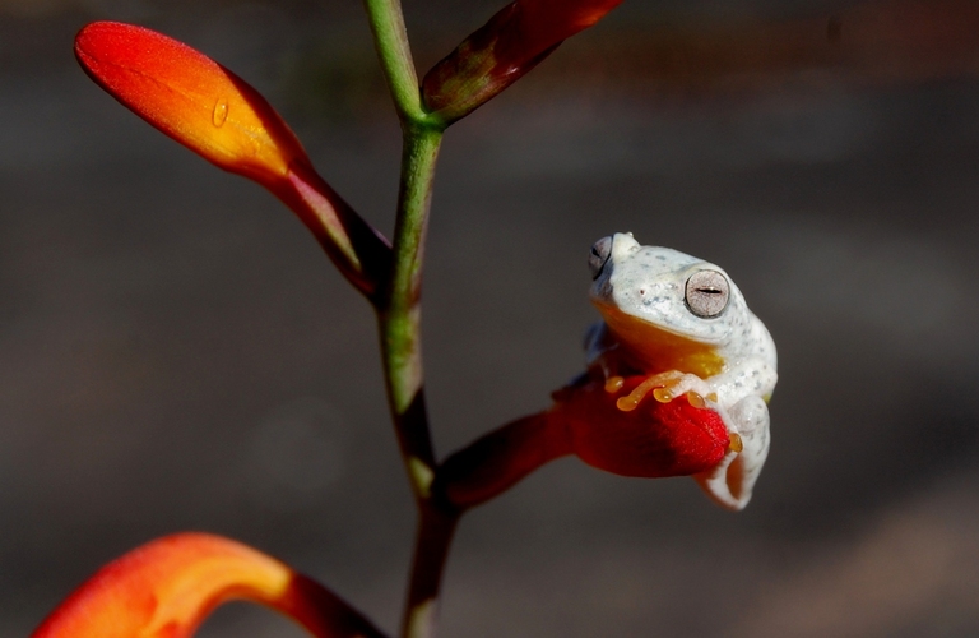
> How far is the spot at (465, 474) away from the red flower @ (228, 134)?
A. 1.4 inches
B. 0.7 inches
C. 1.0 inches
A
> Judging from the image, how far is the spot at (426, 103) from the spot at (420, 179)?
0.2 inches
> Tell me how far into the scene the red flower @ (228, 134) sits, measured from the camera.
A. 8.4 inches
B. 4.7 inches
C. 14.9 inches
B
